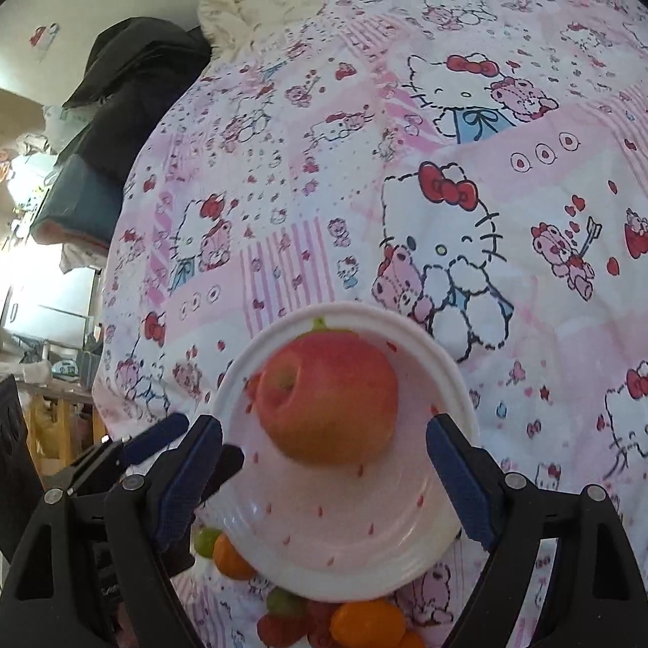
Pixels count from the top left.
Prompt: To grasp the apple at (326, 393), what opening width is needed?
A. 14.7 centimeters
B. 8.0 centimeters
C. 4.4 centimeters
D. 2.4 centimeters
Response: B.

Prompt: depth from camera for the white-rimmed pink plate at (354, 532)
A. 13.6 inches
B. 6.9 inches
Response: B.

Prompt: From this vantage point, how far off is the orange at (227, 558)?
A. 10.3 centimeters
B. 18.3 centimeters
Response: B.

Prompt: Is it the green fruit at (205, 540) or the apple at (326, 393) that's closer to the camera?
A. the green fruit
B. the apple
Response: B.

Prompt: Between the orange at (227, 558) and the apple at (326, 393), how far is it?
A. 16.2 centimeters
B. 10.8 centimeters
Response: A.

